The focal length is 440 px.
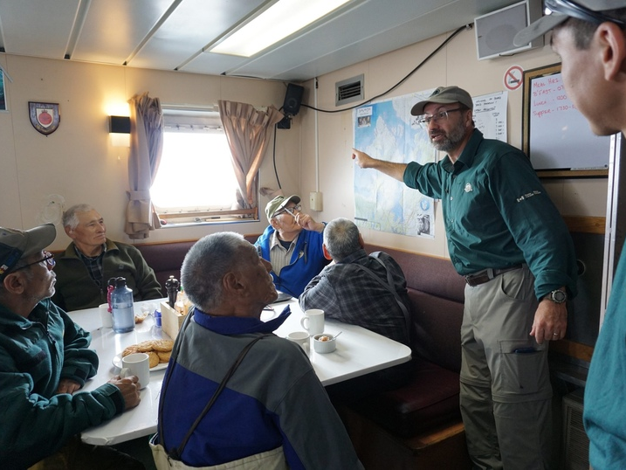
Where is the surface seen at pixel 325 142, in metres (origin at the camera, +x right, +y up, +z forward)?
(0.12, 0.88, 4.23)

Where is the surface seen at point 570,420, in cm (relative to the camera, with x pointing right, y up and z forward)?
(123, -89, 212)

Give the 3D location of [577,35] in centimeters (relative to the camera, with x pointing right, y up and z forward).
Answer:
(42, 32, 71)

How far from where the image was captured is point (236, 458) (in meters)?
1.14

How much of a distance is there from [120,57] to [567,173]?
10.6 ft

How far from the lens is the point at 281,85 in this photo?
14.8ft

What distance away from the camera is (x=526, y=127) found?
8.02ft

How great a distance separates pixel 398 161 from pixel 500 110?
87 centimetres

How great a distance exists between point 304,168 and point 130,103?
1737 millimetres

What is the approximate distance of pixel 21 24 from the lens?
266cm

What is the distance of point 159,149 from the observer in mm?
3913

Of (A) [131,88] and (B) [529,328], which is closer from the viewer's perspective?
(B) [529,328]

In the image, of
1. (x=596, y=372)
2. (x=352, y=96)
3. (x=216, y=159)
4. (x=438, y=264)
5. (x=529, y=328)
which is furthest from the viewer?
(x=216, y=159)

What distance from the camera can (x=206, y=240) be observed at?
4.27ft

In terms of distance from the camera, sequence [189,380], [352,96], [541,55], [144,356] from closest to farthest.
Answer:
[189,380] → [144,356] → [541,55] → [352,96]

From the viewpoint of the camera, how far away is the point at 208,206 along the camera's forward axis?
4442 millimetres

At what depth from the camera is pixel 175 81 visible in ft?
13.1

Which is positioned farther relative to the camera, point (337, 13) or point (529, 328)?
point (337, 13)

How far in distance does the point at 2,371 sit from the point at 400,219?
2.67 metres

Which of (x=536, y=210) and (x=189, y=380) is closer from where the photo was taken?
(x=189, y=380)

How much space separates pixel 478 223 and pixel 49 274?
1815 millimetres

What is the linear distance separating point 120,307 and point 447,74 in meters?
2.42

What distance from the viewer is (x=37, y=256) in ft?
5.18
